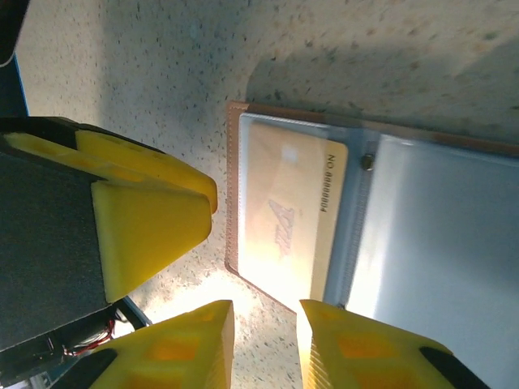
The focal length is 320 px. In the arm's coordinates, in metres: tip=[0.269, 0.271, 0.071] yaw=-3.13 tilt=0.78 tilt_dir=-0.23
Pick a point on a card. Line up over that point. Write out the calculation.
Card: at (284, 203)
Spot straight below the gripper: (353, 255)
Gap right in the picture ≈ -0.036 m
Gap up in the picture ≈ 0.015 m
Picture right, in the arm's axes = (cos(yaw), sin(yaw)) = (cos(-3.13), sin(-3.13)) = (-1.000, -0.012)
Picture up, in the arm's axes = (-sin(yaw), cos(yaw)) = (0.012, -1.000)
Move = gap right × picture right + gap up × picture up = -0.036 × (-1.000, -0.012) + 0.015 × (0.012, -1.000) = (0.036, -0.015) m
New position = tip + move = (0.269, 0.271) + (0.036, -0.015) = (0.305, 0.256) m
Length of the move = √(0.036² + (-0.015)²) = 0.039 m
Lined up before moving (within 0.02 m)? 0.039 ≥ 0.02, so no
